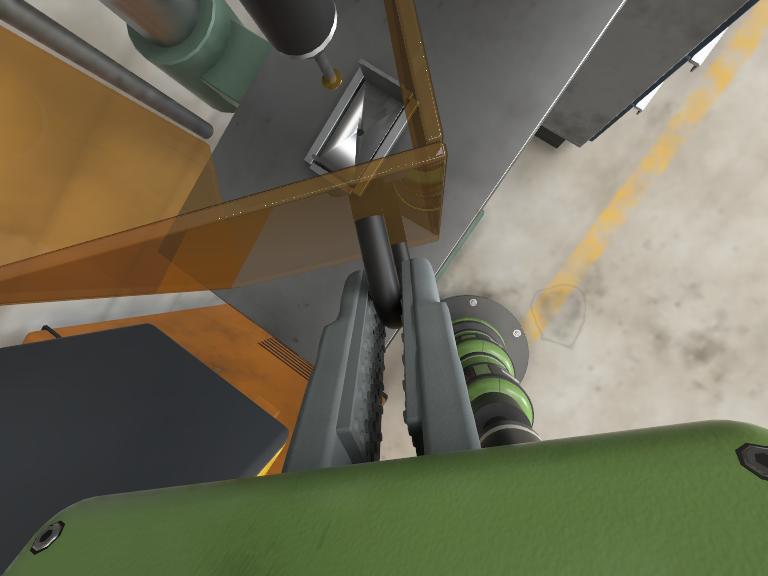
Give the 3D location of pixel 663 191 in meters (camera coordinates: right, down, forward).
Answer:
(0.946, -0.327, 1.124)

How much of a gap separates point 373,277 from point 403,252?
0.091 meters

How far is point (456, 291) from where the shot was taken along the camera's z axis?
1.243 metres

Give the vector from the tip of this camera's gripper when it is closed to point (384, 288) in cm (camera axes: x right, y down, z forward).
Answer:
(-0.4, 0.9, -4.1)

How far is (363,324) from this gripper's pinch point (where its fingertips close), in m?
0.053

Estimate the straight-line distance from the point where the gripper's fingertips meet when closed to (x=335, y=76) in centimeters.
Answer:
18.5

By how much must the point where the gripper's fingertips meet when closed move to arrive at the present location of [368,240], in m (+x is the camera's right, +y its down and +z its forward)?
(-0.009, -0.006, -0.041)

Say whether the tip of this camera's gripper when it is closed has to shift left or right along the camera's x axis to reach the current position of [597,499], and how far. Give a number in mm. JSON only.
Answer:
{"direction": "right", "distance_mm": 19}

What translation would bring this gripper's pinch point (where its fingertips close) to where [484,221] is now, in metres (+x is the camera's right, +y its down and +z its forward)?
(0.364, -0.235, 1.072)

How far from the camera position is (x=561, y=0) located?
31.5cm

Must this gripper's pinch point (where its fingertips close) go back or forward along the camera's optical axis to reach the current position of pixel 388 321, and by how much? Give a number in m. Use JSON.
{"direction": "back", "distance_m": 0.035}

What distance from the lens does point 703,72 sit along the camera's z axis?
1.092 meters

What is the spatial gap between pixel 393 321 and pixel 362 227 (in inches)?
1.28

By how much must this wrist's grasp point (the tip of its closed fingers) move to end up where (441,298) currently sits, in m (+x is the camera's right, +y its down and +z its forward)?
(0.213, 0.049, 1.107)

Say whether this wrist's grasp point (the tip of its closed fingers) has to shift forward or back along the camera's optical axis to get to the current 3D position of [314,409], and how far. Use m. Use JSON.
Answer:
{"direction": "back", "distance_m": 0.072}

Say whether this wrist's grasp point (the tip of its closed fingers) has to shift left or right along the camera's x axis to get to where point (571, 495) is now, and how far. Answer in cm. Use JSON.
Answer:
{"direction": "right", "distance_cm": 1.7}

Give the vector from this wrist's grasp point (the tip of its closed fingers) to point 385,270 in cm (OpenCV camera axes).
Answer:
(-0.4, 0.3, -4.0)

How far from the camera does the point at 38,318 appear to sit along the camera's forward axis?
0.645m

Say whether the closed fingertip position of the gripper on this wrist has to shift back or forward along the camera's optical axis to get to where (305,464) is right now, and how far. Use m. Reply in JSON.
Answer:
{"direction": "back", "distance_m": 0.083}
